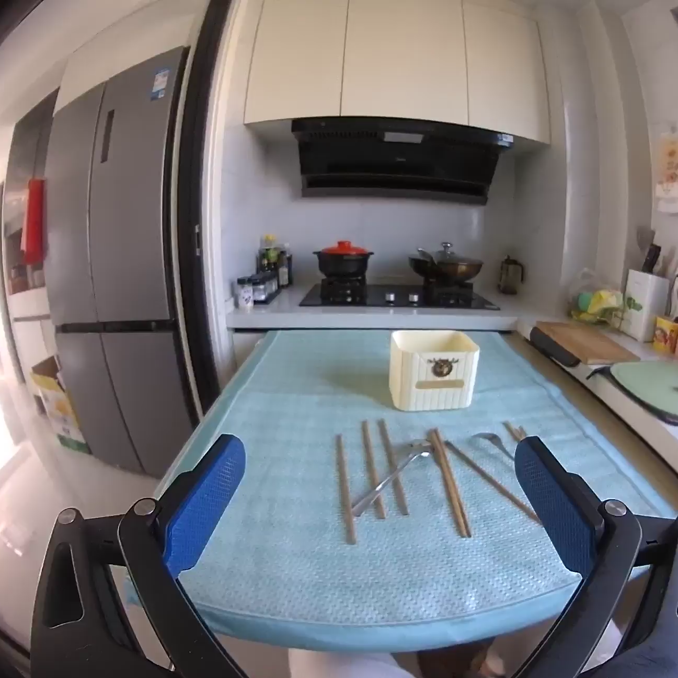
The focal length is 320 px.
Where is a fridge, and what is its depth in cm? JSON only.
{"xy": [108, 274], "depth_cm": 87.7}
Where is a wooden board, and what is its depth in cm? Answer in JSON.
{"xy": [582, 341], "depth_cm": 79.8}
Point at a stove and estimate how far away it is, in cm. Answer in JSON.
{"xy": [335, 291], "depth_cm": 125.3}
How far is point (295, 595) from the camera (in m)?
0.26
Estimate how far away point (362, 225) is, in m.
1.49
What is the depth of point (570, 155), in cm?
94.4
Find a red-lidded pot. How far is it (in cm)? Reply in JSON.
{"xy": [344, 260], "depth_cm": 121.6}
